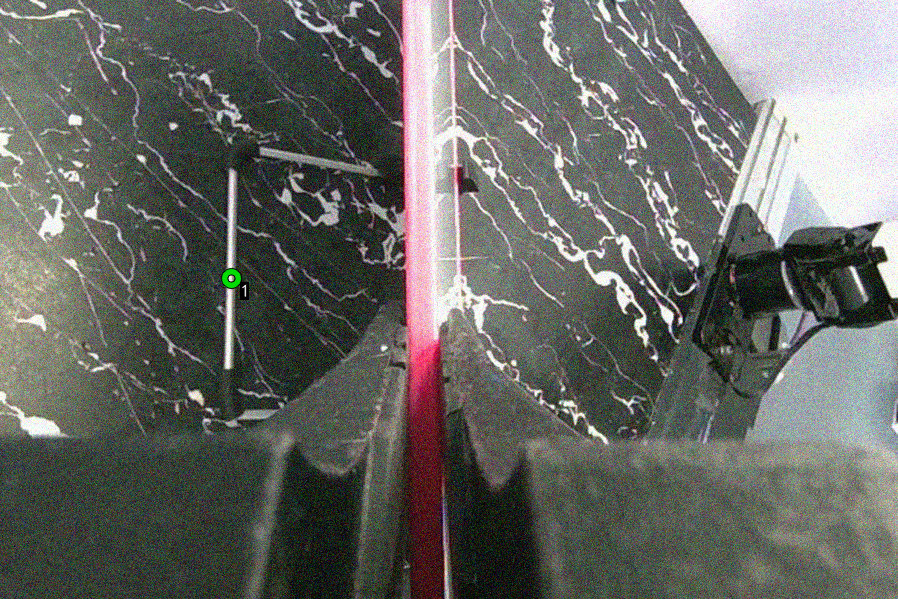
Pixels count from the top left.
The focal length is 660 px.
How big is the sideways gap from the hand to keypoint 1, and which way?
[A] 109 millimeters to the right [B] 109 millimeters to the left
B
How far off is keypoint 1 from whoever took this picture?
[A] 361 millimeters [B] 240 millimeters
A
